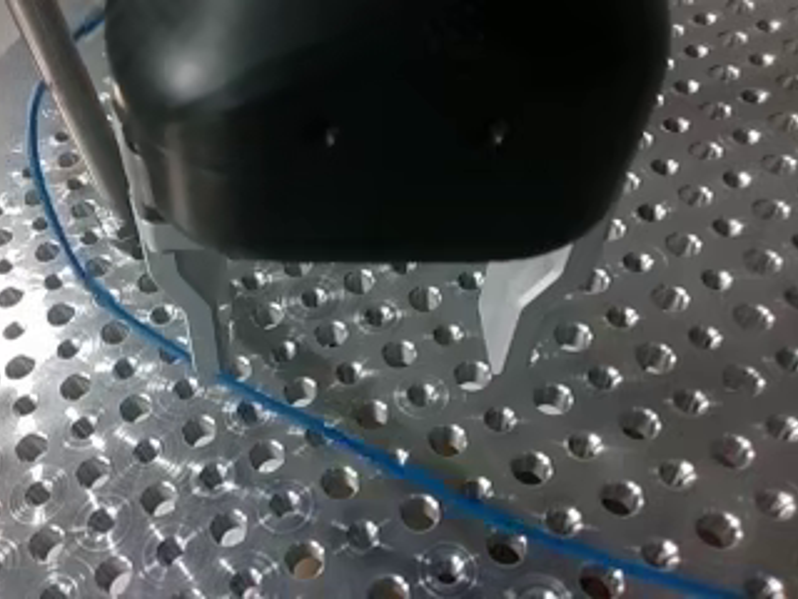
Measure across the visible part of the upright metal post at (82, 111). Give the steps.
Actual size ~ 1.1 cm
Edges: (62, 121), (98, 104)
Size in pixels = sqrt((98 - 62)**2 + (121 - 104)**2) = 40 px
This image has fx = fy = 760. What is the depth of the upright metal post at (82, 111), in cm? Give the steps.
Depth = focal length * actual size / size in pixels = 760 * 1.1 / 40 = 20.9 cm
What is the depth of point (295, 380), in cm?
20.2
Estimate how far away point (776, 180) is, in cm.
21.9
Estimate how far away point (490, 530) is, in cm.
17.1
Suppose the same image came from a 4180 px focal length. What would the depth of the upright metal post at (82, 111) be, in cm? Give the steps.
Depth = focal length * actual size / size in pixels = 4180 * 1.1 / 40 = 115.0 cm
